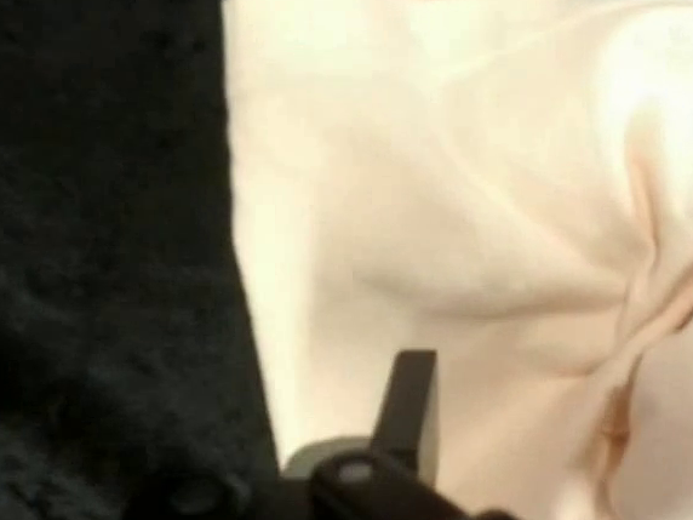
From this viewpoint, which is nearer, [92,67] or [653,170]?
[653,170]

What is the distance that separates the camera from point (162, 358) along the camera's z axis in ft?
0.808

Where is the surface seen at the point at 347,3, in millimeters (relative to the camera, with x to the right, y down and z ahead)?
(1, -54, 191)

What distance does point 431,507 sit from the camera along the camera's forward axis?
10.5 centimetres

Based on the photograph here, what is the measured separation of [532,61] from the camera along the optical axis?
19.8 cm

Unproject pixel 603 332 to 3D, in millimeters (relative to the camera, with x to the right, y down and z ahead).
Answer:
(61, 17, 204)

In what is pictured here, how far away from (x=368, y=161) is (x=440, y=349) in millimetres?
46

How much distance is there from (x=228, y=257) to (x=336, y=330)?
2.17 inches

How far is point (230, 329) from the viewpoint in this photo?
246 mm

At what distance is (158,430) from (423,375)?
0.406 ft

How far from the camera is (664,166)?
7.73 inches

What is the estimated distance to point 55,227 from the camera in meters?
0.239

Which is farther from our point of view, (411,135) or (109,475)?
(109,475)

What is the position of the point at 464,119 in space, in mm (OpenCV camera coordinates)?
(26, -31, 196)

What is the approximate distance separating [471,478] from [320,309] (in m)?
0.055

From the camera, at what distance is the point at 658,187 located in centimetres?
19.7

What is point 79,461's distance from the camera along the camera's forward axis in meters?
0.249

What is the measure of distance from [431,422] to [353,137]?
7.6 centimetres

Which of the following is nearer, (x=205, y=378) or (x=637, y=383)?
(x=637, y=383)

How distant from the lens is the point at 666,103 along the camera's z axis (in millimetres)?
197
